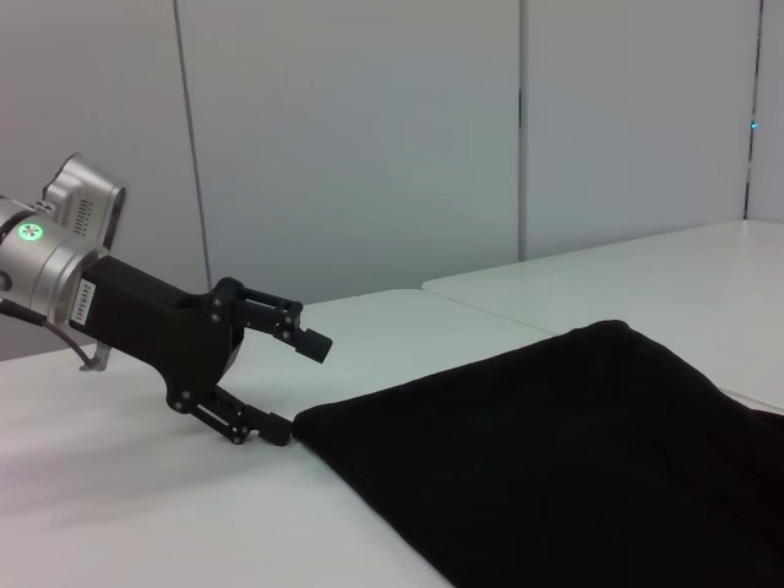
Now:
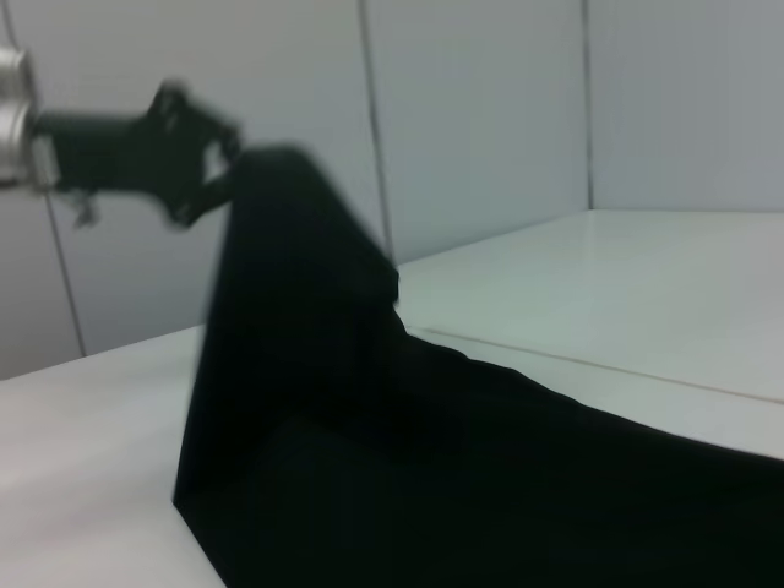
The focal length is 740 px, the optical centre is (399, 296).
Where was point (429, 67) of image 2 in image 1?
[587, 54]
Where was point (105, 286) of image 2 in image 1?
[241, 251]
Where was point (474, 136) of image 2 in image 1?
[627, 130]
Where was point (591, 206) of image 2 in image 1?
[745, 214]
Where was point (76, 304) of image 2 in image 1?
[212, 266]
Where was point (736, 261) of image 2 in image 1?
out of view
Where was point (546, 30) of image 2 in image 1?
[721, 21]
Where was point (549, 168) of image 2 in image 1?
[705, 171]
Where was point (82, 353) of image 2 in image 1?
hidden
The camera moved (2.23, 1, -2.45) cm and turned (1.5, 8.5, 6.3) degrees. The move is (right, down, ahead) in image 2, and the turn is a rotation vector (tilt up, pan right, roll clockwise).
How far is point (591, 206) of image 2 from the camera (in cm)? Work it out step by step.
Match in image 1: (745, 214)
Lens distortion: small
With the camera's turn undone = (745, 214) rotated by (-1.5, -8.5, -6.3) degrees = (609, 208)
Shift in x = 609 - 591 = 18 px
Pixels from centre = 609 - 399 = 210 px
Depth = (focal length · move right - pixels from centre · move ahead) / shift = (740 · 2.23 - 210 · (-2.45)) / 18 = (1650.2 - (-514.5)) / 18 = 2164.7 / 18 = 120.3 cm
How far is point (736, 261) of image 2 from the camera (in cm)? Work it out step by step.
Match in image 1: out of view, so can't triangulate
Depth ≈ 79.1 cm
